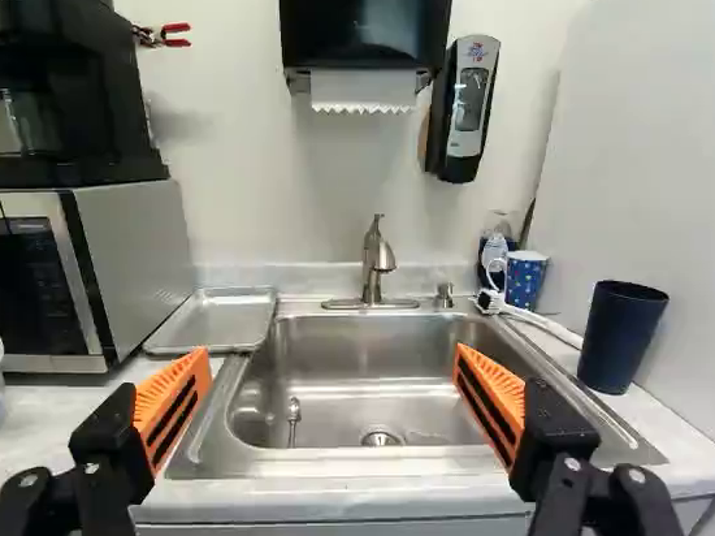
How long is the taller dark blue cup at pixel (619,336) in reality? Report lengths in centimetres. Approx. 18.2 cm
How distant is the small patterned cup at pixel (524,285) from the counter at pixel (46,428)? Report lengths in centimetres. Approx. 95.4 cm
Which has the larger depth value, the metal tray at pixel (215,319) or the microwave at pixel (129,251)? The metal tray
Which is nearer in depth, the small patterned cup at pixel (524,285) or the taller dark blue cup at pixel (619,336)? The taller dark blue cup
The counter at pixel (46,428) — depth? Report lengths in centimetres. Approx. 44.0 cm
